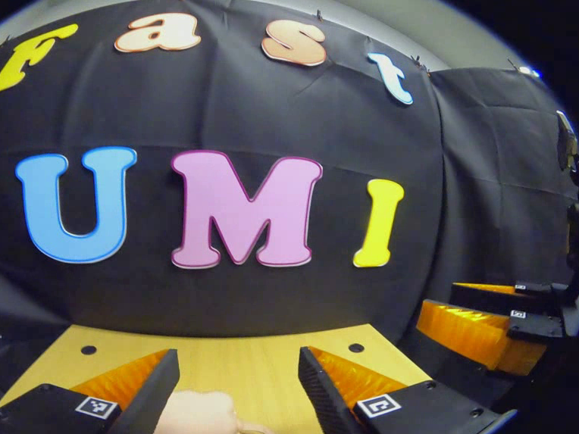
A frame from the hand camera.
From the camera, how far is the wooden table at (246, 373)?
A. 0.297 meters
B. 0.168 meters
C. 0.524 meters
D. 0.924 meters
Answer:
C
From the camera, how far is the spot at (126, 117)?
A. 0.894 meters
B. 0.438 meters
C. 0.215 meters
D. 0.106 meters
Answer:
B
From the camera, how far is the spot at (123, 88)?
A. 0.297 meters
B. 0.419 meters
Answer:
B
From the camera, how far is the spot at (178, 155)?
A. 0.863 meters
B. 0.295 meters
C. 0.173 meters
D. 0.505 meters
Answer:
D
From the camera, how far is the spot at (230, 320)?
A. 0.635 meters
B. 1.098 meters
C. 0.367 meters
D. 0.212 meters
Answer:
A
From the camera, how far is the spot at (403, 98)?
A. 0.695 meters
B. 0.347 meters
C. 1.394 meters
Answer:
A
Compute the depth of the spot at (323, 323) in camera coordinates.
A. 1.068 meters
B. 0.747 meters
Answer:
B
What's the z-distance of the spot at (441, 281) from the camera?
A. 0.780 meters
B. 0.424 meters
C. 0.230 meters
Answer:
A
